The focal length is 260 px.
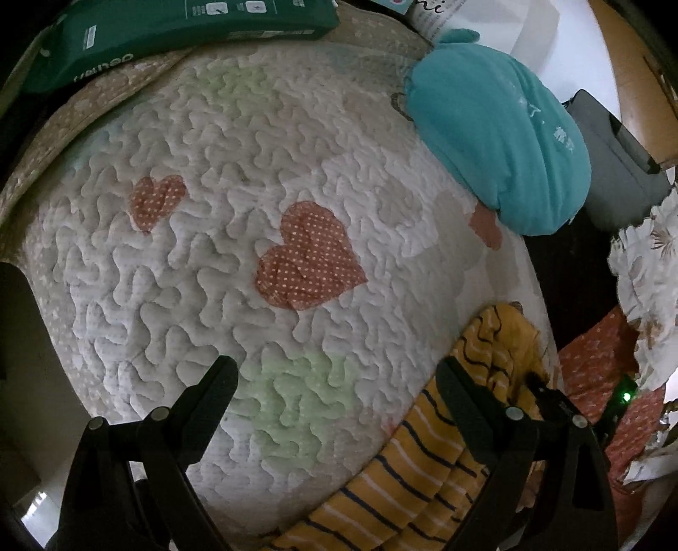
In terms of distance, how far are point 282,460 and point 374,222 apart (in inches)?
8.91

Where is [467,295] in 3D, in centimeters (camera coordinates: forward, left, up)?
(31.1, -17.2, -1.5)

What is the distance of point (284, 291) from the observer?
19.0 cm

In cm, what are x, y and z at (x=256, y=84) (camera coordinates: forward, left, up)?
(19.6, 8.1, 20.1)

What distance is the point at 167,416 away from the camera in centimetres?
6.2

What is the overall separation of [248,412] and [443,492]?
0.210 meters

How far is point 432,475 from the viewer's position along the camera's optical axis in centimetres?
19.5

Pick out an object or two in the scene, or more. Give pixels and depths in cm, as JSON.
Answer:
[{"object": "quilt", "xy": [212, 263], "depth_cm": 16.4}]

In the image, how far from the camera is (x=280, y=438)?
6.45 inches

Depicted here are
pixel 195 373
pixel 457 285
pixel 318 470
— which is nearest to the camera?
pixel 195 373

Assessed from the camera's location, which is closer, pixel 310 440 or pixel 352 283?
pixel 310 440

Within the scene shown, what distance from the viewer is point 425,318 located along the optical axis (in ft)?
0.867

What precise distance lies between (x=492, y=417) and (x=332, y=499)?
17.5cm

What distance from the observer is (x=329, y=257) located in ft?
0.708

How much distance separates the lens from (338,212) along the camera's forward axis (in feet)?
0.749

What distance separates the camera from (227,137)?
0.178 meters

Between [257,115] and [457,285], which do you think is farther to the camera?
[457,285]

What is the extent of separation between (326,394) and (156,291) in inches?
5.68
